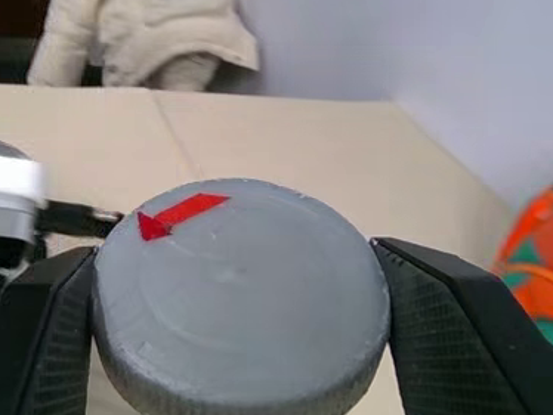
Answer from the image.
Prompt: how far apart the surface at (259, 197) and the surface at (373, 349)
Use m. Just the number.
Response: 0.034

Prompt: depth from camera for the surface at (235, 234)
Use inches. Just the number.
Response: 3.9

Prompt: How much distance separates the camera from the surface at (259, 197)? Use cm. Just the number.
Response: 10.8

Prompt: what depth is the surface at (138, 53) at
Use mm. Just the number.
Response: 1101

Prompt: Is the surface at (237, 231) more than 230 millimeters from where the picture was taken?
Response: Nope.

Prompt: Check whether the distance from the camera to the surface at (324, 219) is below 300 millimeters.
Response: Yep.

